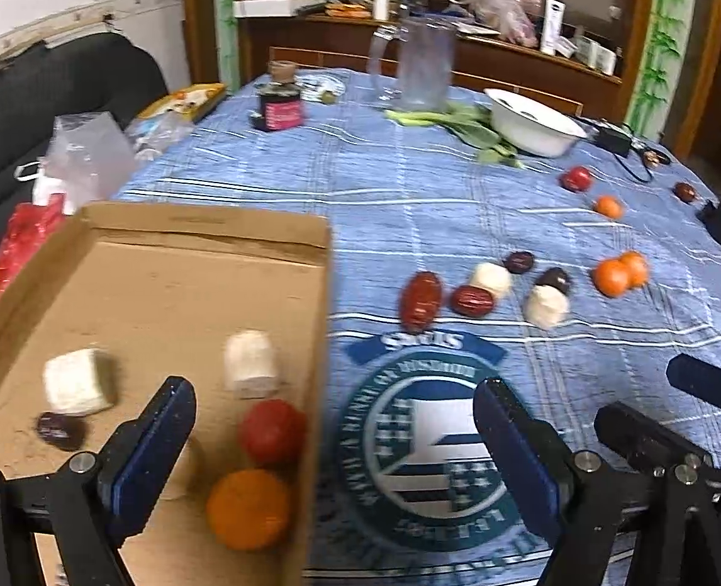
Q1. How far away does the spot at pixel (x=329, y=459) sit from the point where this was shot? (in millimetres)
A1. 180 mm

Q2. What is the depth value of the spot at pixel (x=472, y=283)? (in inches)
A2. 10.5 in

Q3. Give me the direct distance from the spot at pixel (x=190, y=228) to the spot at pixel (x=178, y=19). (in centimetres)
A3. 161.5 cm

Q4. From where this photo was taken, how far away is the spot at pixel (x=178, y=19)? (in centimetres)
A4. 122.0 cm

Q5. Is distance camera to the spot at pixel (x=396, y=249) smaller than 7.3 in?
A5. no

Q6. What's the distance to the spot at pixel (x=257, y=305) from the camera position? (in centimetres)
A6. 24.4 cm

